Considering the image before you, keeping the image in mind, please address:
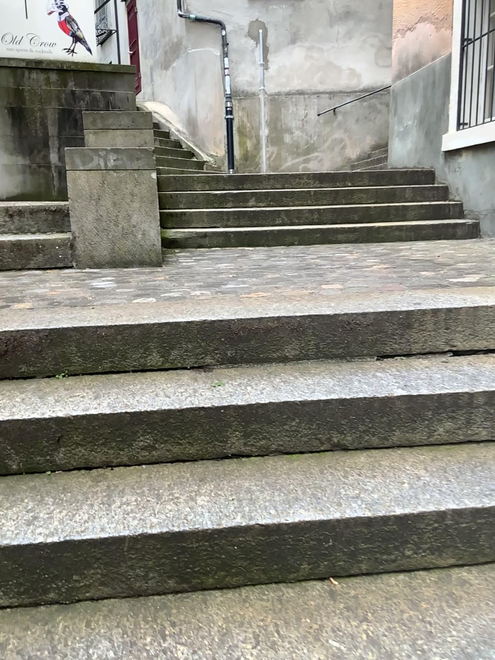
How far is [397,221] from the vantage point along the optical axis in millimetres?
4594

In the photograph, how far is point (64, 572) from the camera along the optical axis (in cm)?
124

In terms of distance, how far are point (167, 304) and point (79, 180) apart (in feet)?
4.79

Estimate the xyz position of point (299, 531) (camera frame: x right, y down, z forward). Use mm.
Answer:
(122, 483, 1277)

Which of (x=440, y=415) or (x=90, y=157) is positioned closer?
(x=440, y=415)

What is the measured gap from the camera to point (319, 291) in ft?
7.12

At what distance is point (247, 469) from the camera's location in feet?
4.91

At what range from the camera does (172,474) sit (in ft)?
4.88

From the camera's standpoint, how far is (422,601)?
48.7 inches

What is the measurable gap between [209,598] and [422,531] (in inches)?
20.7

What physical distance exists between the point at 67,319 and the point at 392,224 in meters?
3.39

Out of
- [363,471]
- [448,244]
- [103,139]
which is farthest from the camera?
[448,244]

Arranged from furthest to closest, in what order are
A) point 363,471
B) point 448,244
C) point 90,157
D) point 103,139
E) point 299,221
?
point 299,221, point 448,244, point 103,139, point 90,157, point 363,471

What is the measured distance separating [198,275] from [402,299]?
42.1 inches

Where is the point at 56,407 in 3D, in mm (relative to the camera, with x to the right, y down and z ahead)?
(-525, 234, 1526)

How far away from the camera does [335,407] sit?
1.55 meters

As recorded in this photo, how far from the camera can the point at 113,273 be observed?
9.22ft

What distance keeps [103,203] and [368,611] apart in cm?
254

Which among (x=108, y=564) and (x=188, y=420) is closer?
(x=108, y=564)

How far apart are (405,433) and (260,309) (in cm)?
60

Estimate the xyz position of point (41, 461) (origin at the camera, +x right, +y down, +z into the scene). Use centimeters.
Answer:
(-56, 38, 151)

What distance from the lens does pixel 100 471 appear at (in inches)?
59.5

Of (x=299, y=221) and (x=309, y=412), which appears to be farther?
(x=299, y=221)
